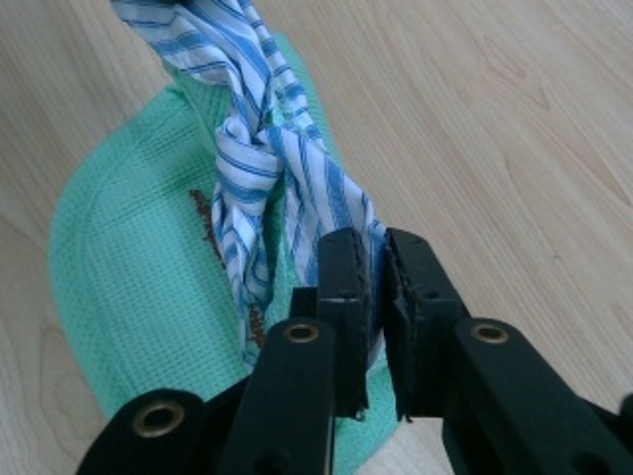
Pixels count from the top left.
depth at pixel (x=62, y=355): 165 mm
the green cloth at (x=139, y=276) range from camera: 177 mm
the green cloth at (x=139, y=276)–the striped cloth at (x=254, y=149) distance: 105 mm
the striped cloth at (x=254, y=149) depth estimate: 97 mm
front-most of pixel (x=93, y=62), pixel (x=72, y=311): pixel (x=72, y=311)
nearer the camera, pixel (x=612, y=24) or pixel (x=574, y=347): pixel (x=574, y=347)
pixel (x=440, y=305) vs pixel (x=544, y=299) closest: pixel (x=440, y=305)
